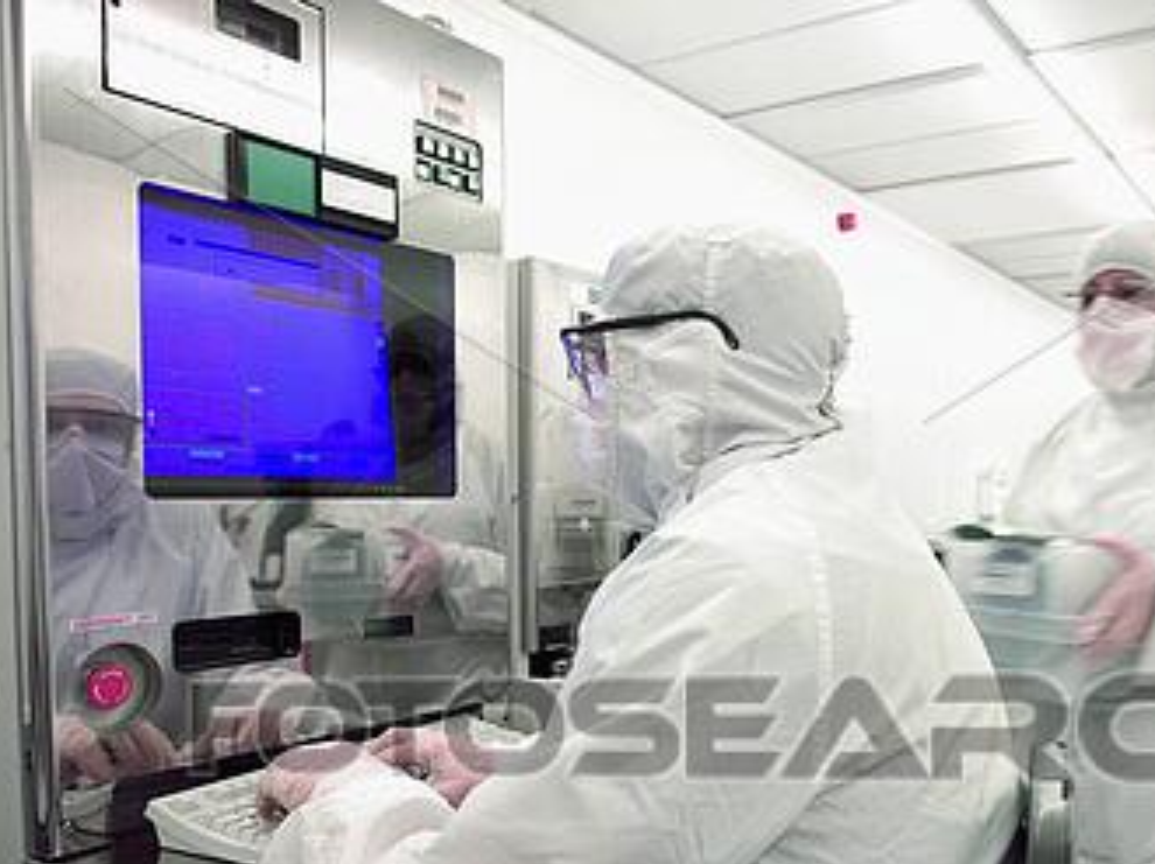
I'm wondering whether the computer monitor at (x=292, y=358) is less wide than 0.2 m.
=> No.
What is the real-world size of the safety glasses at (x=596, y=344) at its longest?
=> 0.15 m.
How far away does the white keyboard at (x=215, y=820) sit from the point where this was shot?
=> 1.31 m.
